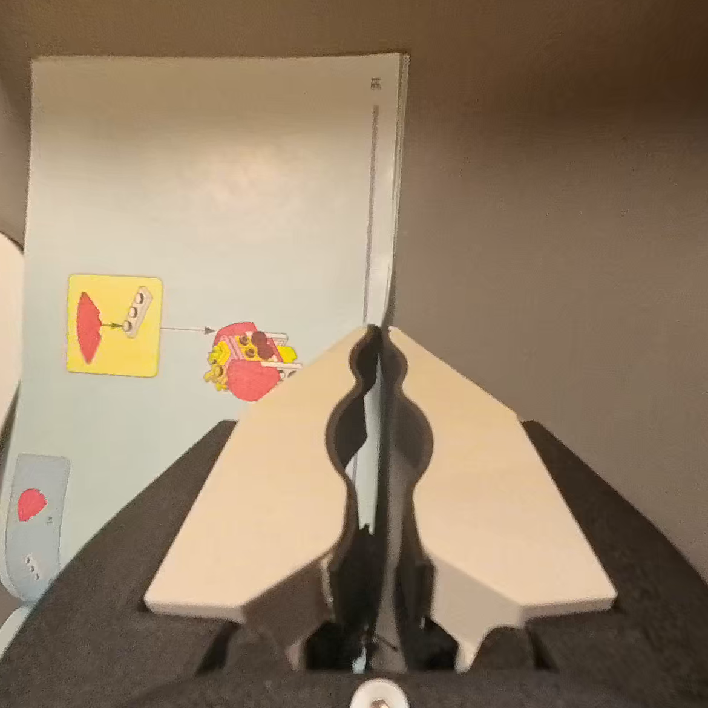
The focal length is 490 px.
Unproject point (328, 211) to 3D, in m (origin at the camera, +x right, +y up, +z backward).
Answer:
(-0.007, 0.045, -0.158)

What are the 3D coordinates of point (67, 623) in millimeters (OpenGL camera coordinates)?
(-36, -34, -62)

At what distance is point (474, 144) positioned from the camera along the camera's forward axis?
0.150 meters

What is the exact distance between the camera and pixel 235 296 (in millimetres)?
165

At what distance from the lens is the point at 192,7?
6.55 inches

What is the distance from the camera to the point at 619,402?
0.465ft

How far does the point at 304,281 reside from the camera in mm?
160

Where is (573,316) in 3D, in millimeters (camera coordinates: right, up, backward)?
(67, 11, -144)

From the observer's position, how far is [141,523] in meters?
0.076

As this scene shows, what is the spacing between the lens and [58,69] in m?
0.176

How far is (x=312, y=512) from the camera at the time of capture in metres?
0.076

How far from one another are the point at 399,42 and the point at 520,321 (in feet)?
0.304

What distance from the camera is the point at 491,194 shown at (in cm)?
14.9
